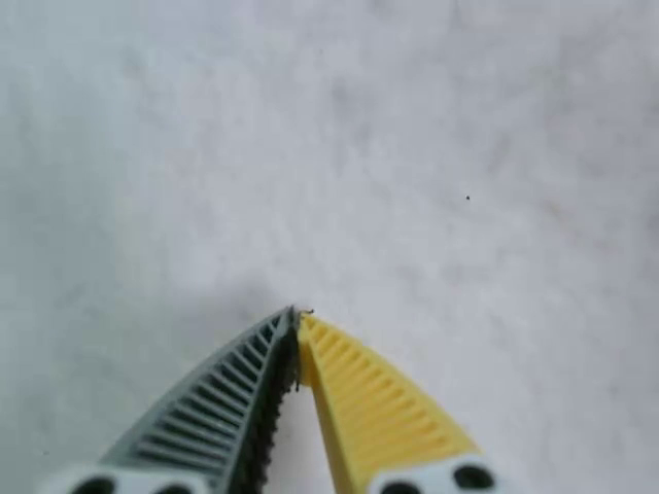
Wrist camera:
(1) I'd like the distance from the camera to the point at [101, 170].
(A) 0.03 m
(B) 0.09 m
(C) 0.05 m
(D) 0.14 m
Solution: D
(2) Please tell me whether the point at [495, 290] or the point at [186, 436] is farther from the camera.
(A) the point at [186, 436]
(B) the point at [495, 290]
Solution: B
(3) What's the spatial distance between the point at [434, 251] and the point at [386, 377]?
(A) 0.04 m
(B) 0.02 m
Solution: A
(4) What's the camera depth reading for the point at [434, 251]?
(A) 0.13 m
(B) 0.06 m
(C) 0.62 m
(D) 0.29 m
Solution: A
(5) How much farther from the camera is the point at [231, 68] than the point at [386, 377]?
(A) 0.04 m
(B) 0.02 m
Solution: A
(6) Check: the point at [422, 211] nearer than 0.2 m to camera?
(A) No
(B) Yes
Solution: B
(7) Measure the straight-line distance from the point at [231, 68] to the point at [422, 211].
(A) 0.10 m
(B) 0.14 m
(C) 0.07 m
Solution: C
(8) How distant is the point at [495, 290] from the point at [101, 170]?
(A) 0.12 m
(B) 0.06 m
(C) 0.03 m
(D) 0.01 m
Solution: A
